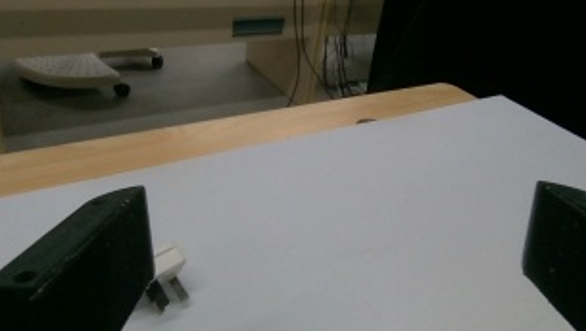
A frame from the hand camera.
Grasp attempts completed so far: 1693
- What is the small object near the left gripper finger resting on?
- The white plug is resting on the white sheet that covers the table.
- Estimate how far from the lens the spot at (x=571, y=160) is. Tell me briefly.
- 20.2in.
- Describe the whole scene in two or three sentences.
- A wooden table covered by a large white sheet fills most of the view, with a white plug with metal pins lying on it near a dark gripper finger. A second dark finger is at the right edge. In the background are a grey floor, hanging cables and a light-coloured base on black casters.
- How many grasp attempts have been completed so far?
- 1693 grasp attempts
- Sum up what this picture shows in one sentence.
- Two dark gripper fingers reach over a white-covered wooden table where a white plug is lying.
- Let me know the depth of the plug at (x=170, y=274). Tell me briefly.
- I'd estimate 10.5in.
